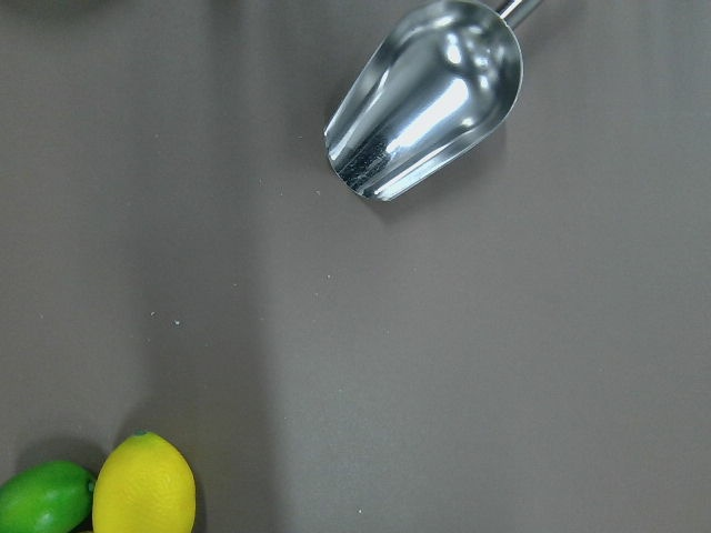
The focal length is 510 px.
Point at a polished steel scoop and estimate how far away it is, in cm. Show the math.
Pixel: (427, 100)
Opposite edges: (387, 36), (487, 136)
Size in the image = sqrt((487 - 387)^2 + (136 - 36)^2) = 141 px
Actual size: about 9.5 cm
Distance = focal length * actual size / size in the image = 510 * 9.5 / 141 = 34.4 cm
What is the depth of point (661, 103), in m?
0.381
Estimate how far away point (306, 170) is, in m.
0.380
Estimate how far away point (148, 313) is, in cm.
38.2
